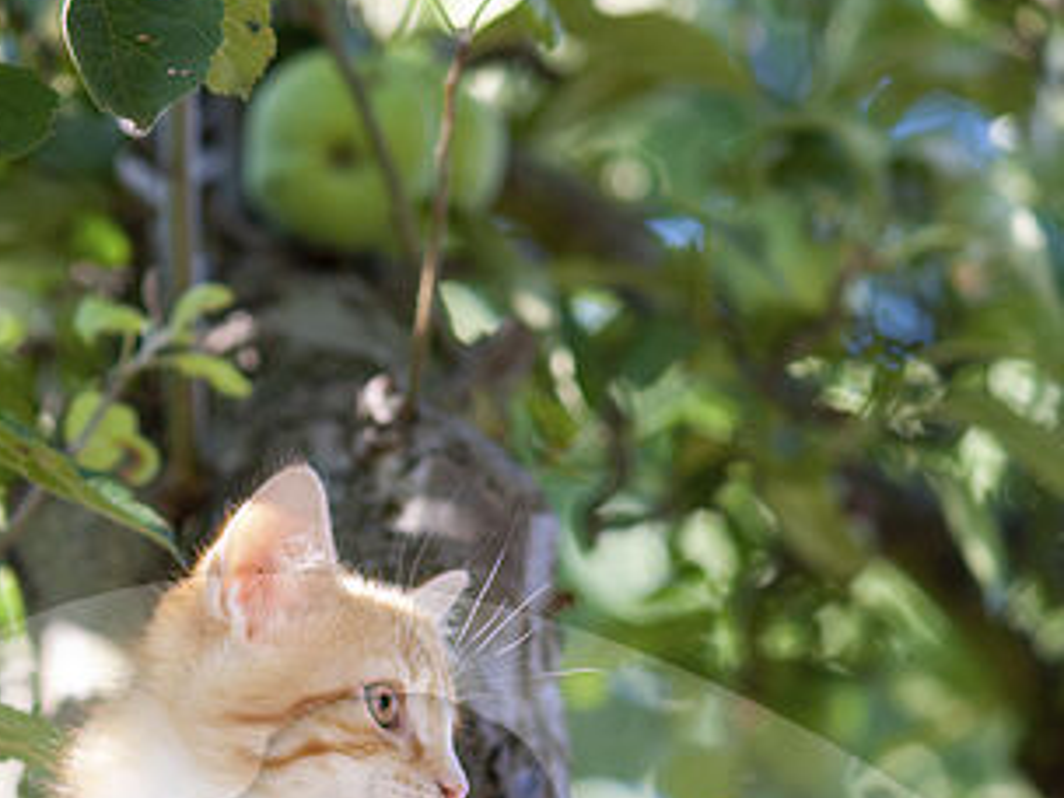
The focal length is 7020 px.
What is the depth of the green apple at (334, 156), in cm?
175.9
